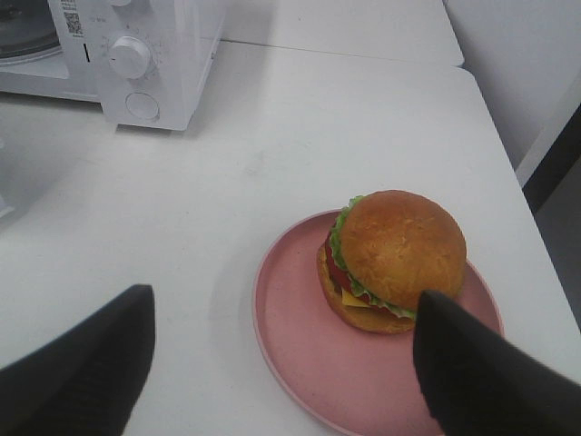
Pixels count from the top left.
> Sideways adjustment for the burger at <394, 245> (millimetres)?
right 79
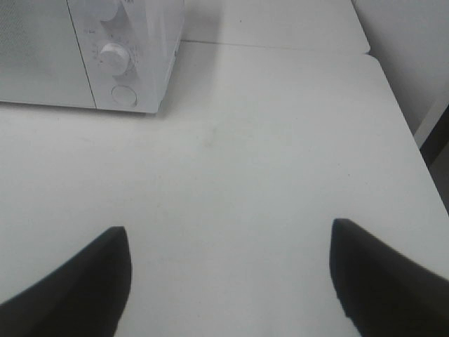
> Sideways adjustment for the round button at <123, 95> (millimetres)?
left 134
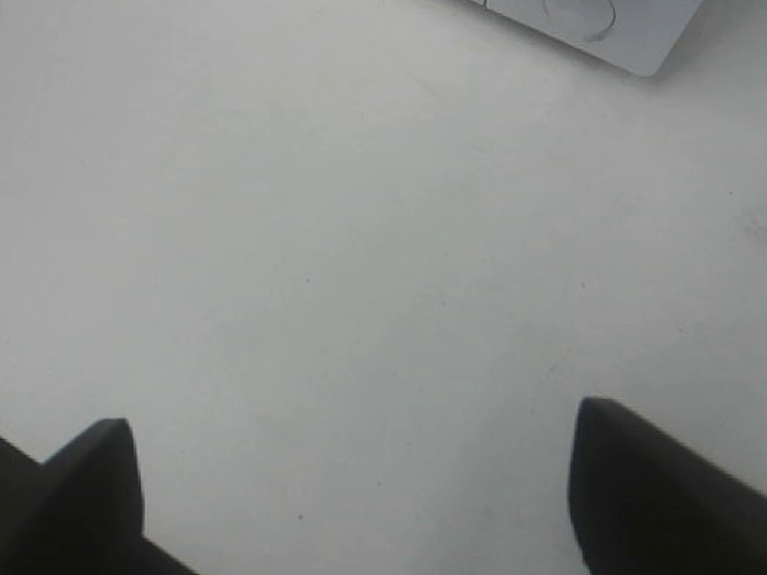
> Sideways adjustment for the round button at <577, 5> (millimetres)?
right 116
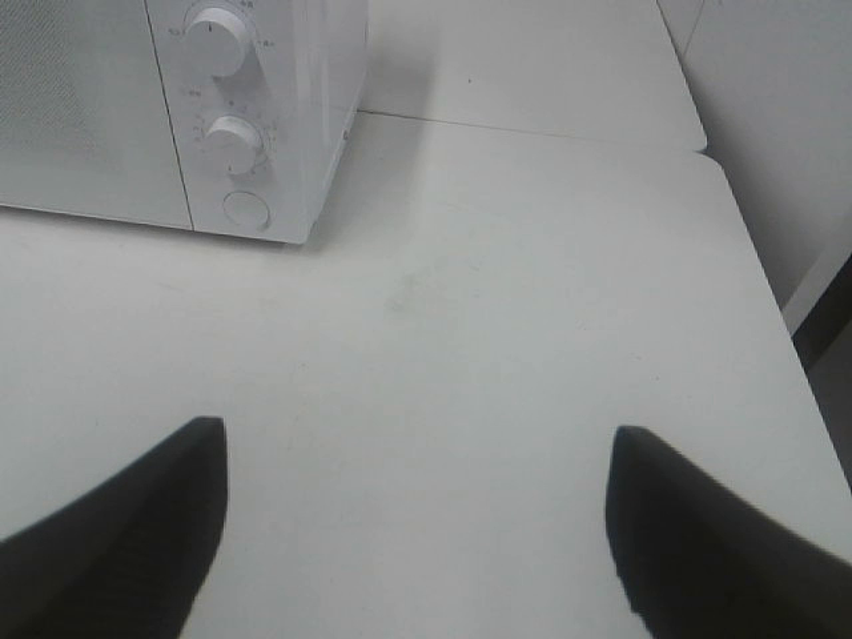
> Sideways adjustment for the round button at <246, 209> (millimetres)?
left 130
